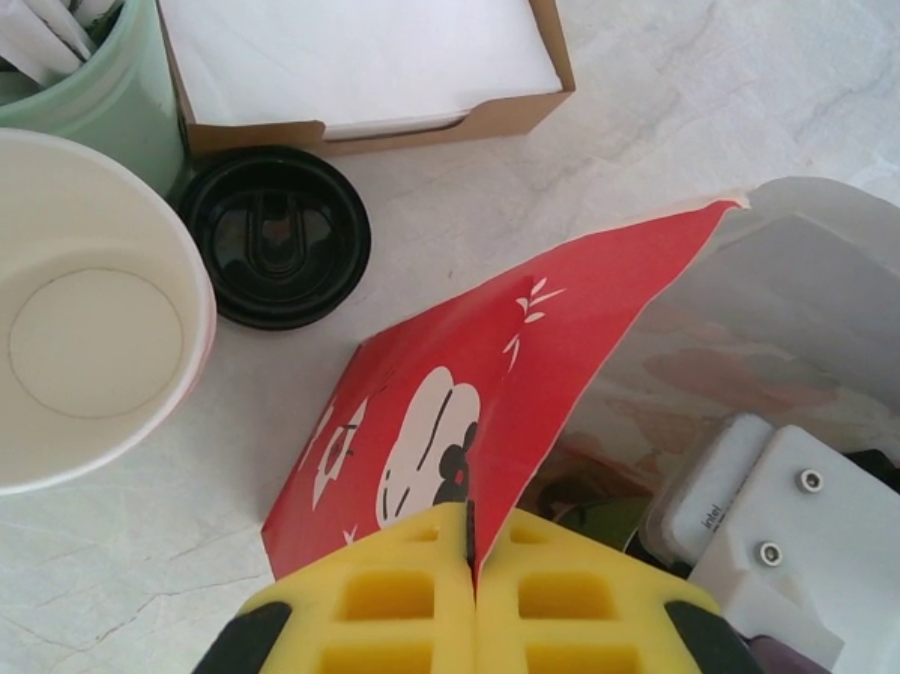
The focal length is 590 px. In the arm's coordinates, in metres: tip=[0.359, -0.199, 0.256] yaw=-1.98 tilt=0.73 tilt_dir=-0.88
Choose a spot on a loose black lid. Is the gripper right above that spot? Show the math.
Loose black lid: pixel (275, 234)
Going straight down, the gripper lands at: (402, 505)
Gap right in the image ≈ -0.021 m
Gap up in the image ≈ 0.113 m
Image right, in the arm's axes = (cos(yaw), sin(yaw)) = (cos(-1.98), sin(-1.98)) = (-0.398, -0.917)
Image up, in the arm's axes = (-sin(yaw), cos(yaw)) = (0.917, -0.398)
Move = gap right * image right + gap up * image up = -0.021 * (-0.398, -0.917) + 0.113 * (0.917, -0.398) = (0.112, -0.026) m
Goal = tip + move = (0.359, -0.199) + (0.112, -0.026) = (0.471, -0.225) m
Distance to move = sqrt(0.112^2 + (-0.026)^2) = 0.115 m
Lined up (within 0.02 m)? 0.115 >= 0.02, so no
